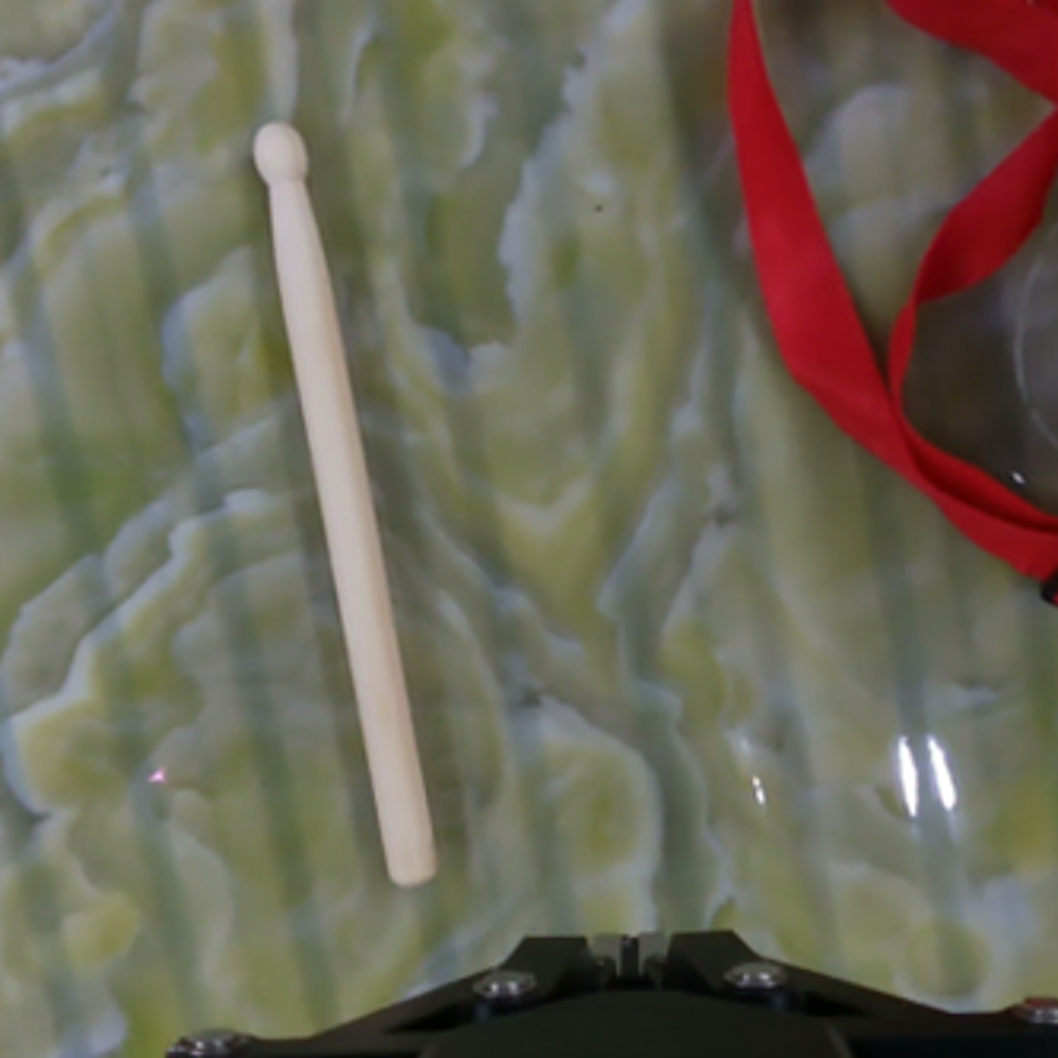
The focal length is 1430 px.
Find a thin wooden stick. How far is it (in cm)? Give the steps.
Location: (341, 506)
Endpoints: (274, 122), (417, 884)
Apparent span = √((417 − 274)² + (884 − 122)²) = 775 px
Real span ≈ 22.9 cm
Distance = focal length × real span / apparent span = 1430 × 22.9 / 775 = 42.3 cm
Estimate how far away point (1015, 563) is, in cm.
42.9
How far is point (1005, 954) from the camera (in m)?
0.453
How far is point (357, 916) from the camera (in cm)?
45.5
